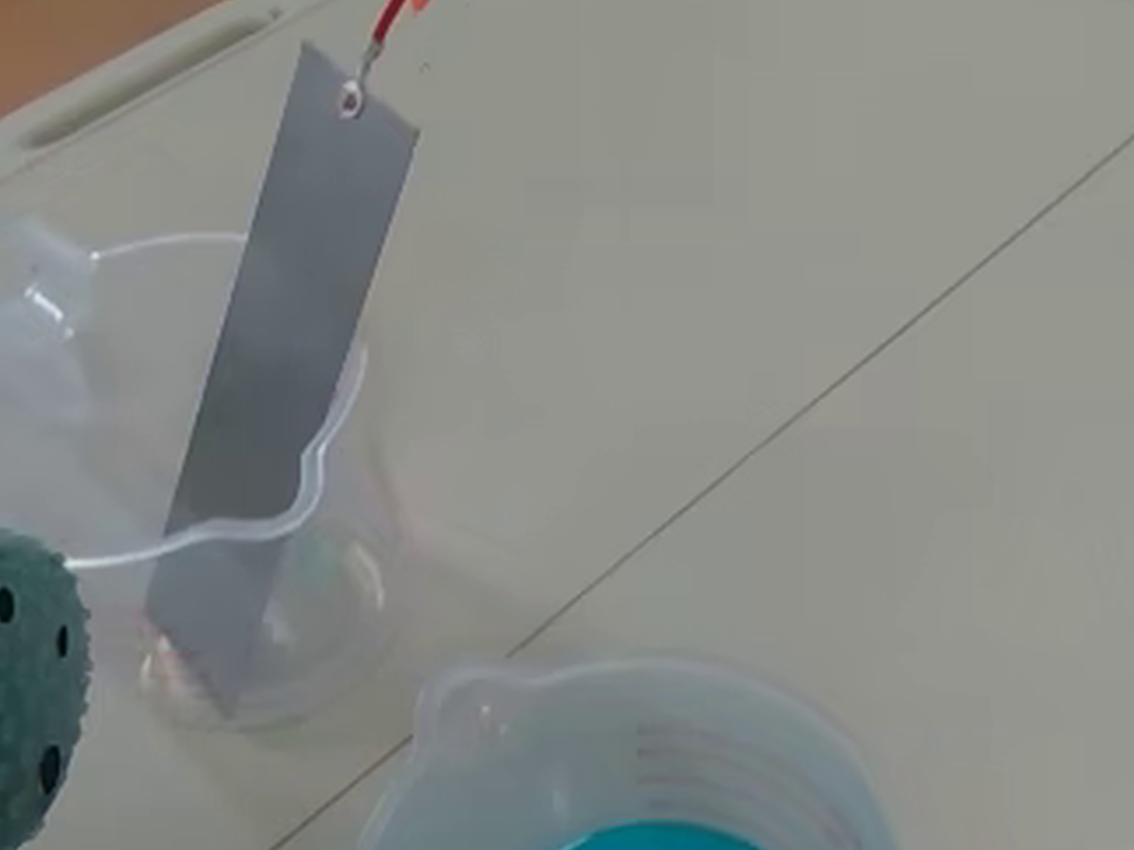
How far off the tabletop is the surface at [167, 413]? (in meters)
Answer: 0.044
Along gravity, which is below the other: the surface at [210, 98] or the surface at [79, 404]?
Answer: surface at [210, 98]
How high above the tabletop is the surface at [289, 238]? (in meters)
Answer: 0.096
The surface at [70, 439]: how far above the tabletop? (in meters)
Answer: 0.054
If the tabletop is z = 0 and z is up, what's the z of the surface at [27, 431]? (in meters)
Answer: 0.064
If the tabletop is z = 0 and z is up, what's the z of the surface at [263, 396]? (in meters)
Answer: 0.071
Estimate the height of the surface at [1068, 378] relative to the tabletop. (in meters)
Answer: 0.000
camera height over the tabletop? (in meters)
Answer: 0.306
